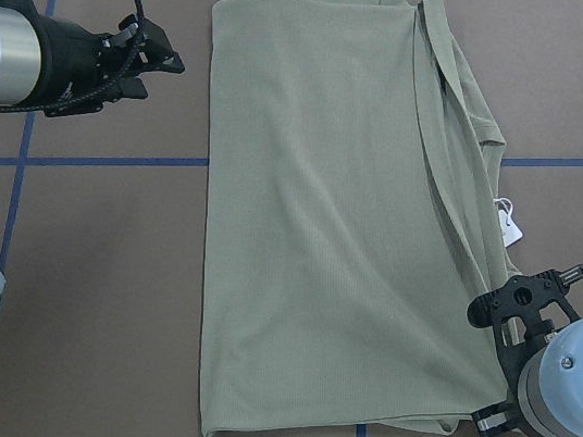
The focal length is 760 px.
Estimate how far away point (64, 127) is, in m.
0.907
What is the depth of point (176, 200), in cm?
88.2
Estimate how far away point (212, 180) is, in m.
0.879
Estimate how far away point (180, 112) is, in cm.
92.5
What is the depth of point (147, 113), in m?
0.922
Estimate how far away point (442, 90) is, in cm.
92.5
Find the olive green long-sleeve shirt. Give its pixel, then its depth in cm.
(355, 153), 88.9 cm
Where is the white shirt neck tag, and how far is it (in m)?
(511, 233), 0.862 m
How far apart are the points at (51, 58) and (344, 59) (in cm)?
41.0
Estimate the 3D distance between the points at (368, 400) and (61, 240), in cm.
39.2
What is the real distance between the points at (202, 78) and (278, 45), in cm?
10.3
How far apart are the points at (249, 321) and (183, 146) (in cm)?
23.6
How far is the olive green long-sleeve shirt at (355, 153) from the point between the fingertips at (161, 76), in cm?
23.4
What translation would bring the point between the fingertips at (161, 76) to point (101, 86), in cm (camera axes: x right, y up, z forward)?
-1.6, -3.7, -12.3
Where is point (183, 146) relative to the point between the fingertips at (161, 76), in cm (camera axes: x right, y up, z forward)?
-1.1, -5.3, 12.8
